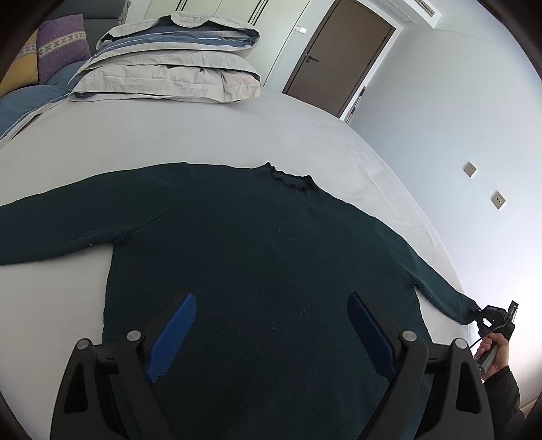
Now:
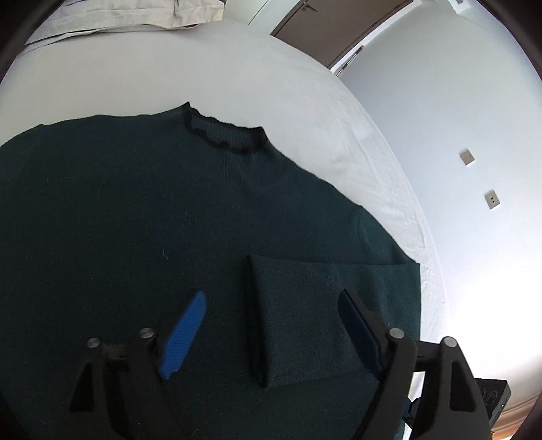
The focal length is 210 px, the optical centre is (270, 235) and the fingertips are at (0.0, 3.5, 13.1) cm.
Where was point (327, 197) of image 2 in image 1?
[352, 212]
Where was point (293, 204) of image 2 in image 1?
[333, 215]
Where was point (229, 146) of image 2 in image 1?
[295, 186]
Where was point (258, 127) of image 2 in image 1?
[307, 176]
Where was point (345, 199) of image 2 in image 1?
[364, 214]
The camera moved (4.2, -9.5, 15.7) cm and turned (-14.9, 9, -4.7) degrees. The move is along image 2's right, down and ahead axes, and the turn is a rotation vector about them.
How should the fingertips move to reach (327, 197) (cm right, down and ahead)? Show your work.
In image 1: (352, 212)
Lens distortion: small
With the camera's turn undone = (352, 212) rotated by (14.9, -9, 4.7) degrees = (323, 162)
Disparity in y = 162 - 197 = -35 px
Pixels from centre = 162 - 235 = -73 px
Depth = (focal length * move down - pixels from centre * move ahead) / disparity = (210 * (-9.5) - (-73) * 15.7) / (-35) = (-1995 - (-1146.1)) / (-35) = -848.9 / (-35) = 24.3 cm
Right of the camera ~ 6.8 cm
Down from the camera ~ -4.6 cm
From the fingertips = (right, down, depth) - fingertips = (6.8, -4.6, 24.3) - (0.0, 3.5, 13.1) = (6.8, -8.1, 11.2) cm
Would the fingertips close on that exact spot? no
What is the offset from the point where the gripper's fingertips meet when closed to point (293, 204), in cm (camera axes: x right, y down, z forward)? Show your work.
In image 1: (333, 215)
Lens distortion: small
With the camera's turn undone = (333, 215) rotated by (14.9, -9, 4.7) degrees = (305, 163)
Disparity in y = 163 - 204 = -41 px
Pixels from centre = 163 - 235 = -72 px
Depth = (focal length * move down - pixels from centre * move ahead) / disparity = (210 * (-9.5) - (-72) * 15.7) / (-41) = (-1995 - (-1130.4)) / (-41) = -864.6 / (-41) = 21.1 cm
Right of the camera = (x - centre x) * depth / focal length = (293 - 270) * 21.1 / 210 = 2.3 cm
Down from the camera = (y - centre y) * depth / focal length = (204 - 235) * 21.1 / 210 = -3.1 cm
From the fingertips = (right, down, depth) - fingertips = (2.3, -3.1, 21.1) - (0.0, 3.5, 13.1) = (2.3, -6.6, 8.0) cm
Would the fingertips close on that exact spot? no
